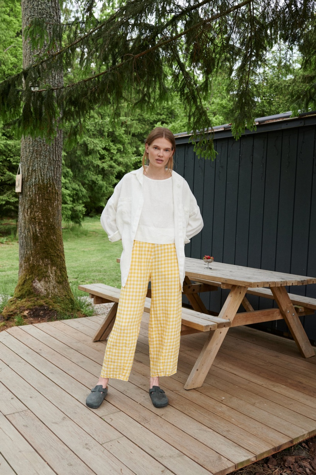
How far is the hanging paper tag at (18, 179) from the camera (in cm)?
500.8
